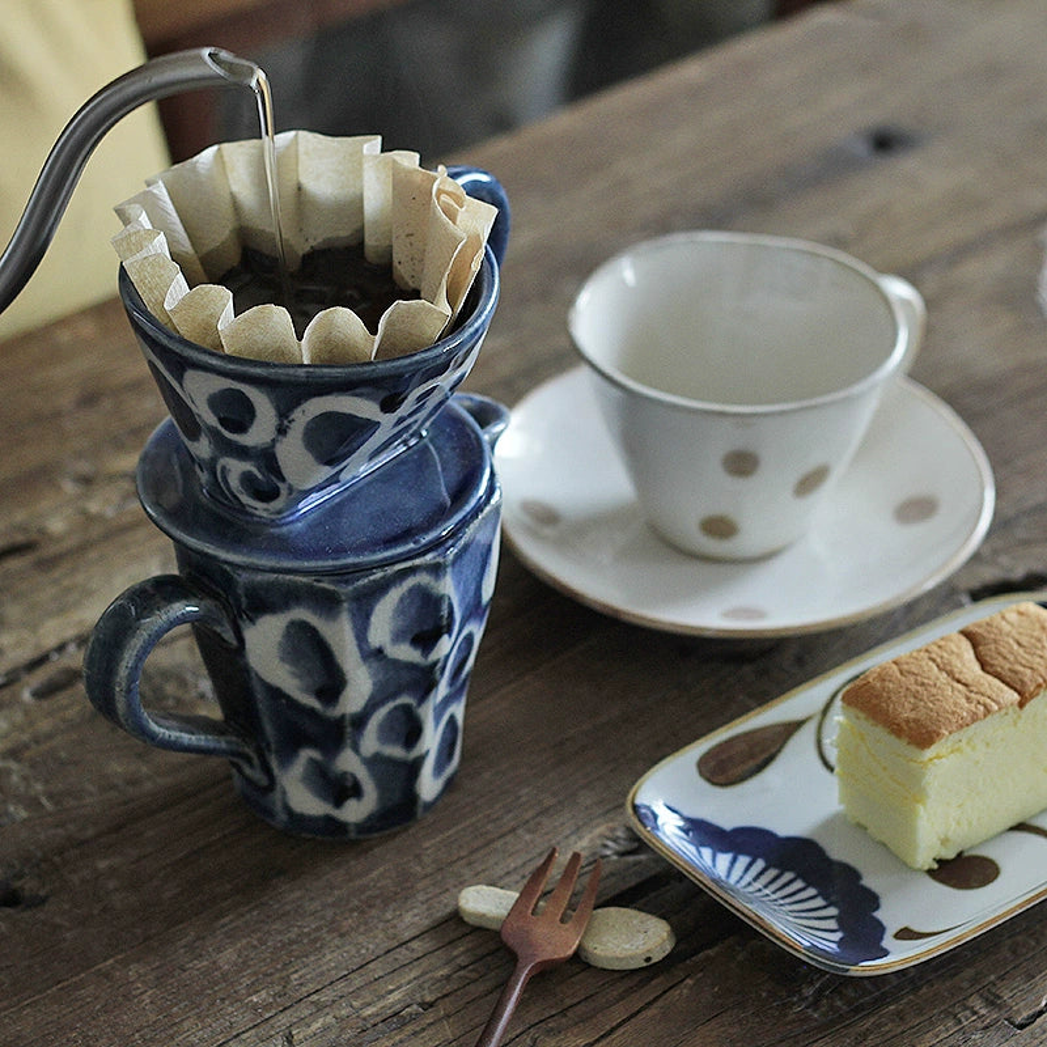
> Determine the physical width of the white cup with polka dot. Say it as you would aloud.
eleven centimetres
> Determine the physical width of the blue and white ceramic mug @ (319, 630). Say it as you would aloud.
twelve centimetres
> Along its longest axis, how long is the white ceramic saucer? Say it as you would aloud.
sixteen centimetres
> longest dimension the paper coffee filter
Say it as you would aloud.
ten centimetres
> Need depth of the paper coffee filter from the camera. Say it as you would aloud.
fifty-eight centimetres
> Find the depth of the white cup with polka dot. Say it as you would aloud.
seventy-five centimetres
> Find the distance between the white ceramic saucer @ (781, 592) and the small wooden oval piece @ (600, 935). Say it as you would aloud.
fifteen centimetres
